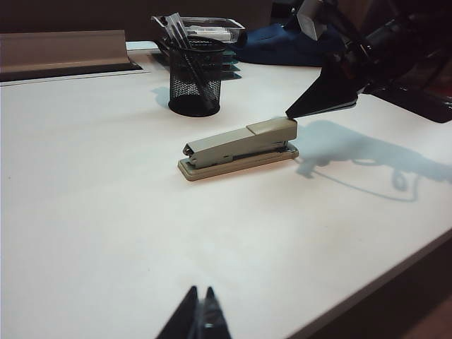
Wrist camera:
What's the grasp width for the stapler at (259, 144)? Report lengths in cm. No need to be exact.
5 centimetres

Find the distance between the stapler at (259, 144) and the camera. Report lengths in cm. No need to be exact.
38 centimetres

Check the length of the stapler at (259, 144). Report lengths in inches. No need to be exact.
6 inches

